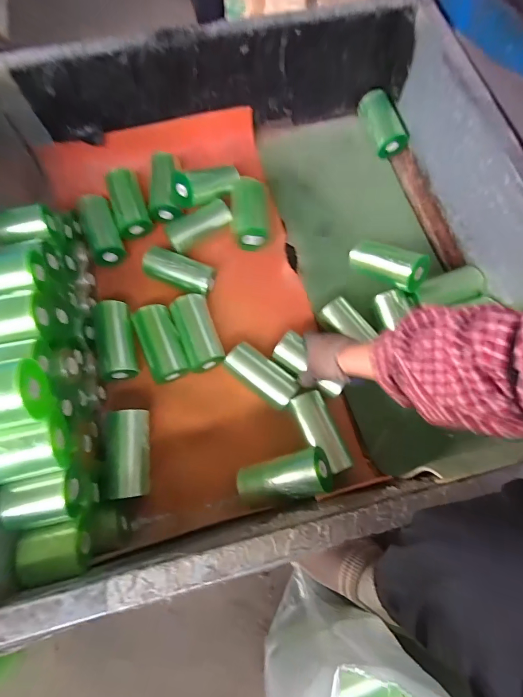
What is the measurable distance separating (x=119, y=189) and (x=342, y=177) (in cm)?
46.0

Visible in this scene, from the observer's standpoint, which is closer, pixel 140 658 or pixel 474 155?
pixel 140 658

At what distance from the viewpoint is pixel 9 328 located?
414 mm

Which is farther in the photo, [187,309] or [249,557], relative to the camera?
[187,309]

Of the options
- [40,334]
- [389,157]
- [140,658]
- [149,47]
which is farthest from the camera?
[389,157]

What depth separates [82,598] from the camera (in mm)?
331

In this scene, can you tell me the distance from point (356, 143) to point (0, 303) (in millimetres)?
753

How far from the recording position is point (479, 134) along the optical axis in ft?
1.855

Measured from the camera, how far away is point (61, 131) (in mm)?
650

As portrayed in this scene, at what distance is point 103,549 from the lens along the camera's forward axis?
0.458m

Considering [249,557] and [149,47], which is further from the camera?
[149,47]

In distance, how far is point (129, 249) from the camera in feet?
2.352

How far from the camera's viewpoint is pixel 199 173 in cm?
62.3

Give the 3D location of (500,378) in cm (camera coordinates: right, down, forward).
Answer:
(18.9, 2.4, 28.6)

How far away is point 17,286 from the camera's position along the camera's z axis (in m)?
0.429

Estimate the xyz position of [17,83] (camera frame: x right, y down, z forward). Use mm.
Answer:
(-400, -433, 573)

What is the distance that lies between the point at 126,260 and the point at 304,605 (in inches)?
24.61

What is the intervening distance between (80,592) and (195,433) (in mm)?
258

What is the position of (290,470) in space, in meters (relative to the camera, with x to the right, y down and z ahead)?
(0.039, 0.168, 0.484)

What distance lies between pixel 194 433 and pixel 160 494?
0.105 meters

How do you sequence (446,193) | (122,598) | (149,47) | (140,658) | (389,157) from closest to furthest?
(122,598) < (140,658) < (149,47) < (446,193) < (389,157)

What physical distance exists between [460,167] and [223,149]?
44.4 centimetres

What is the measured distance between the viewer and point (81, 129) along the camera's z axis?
654mm
